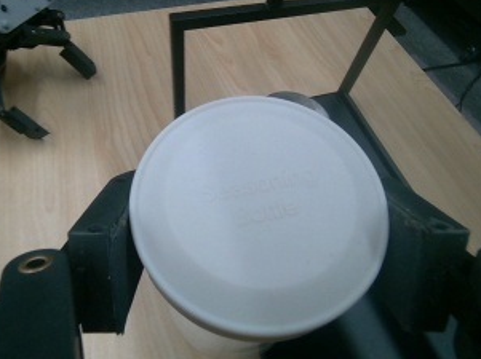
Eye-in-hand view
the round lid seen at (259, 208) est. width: 0.06 m.
